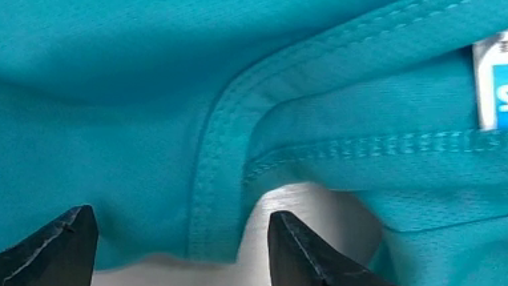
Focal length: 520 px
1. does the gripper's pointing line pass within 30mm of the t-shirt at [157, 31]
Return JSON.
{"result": false}
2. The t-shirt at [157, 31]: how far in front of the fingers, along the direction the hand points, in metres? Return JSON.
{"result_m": 0.009}
